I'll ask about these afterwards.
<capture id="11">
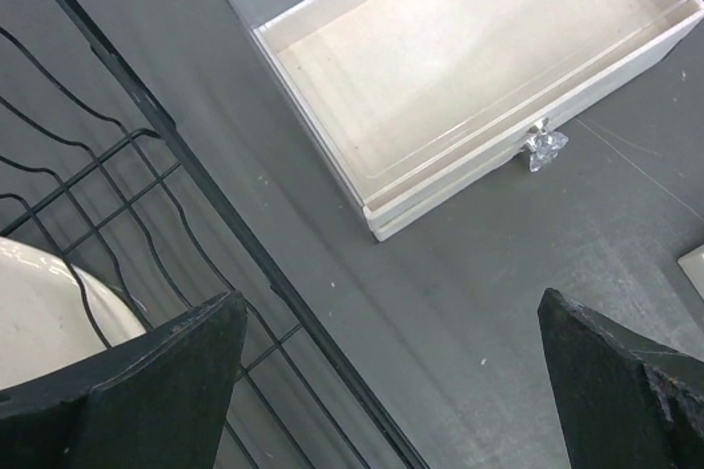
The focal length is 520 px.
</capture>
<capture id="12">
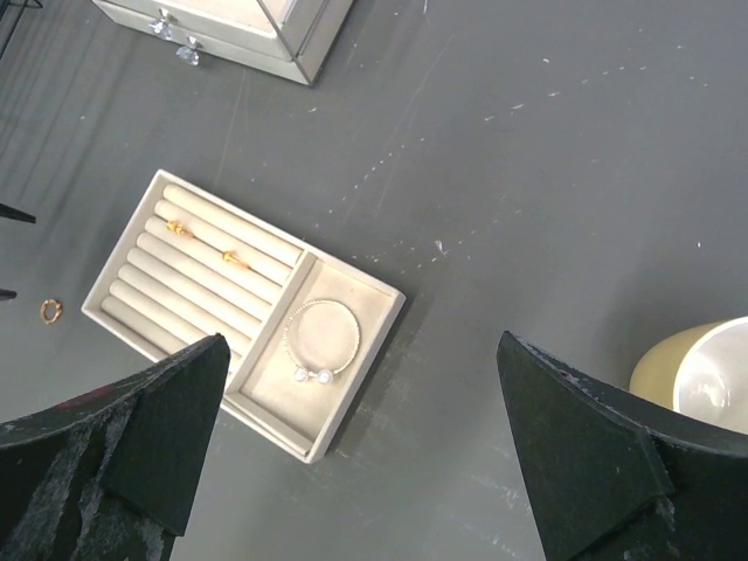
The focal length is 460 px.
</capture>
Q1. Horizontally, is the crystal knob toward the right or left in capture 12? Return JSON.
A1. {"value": "left"}

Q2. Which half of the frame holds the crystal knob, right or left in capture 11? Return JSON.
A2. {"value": "right"}

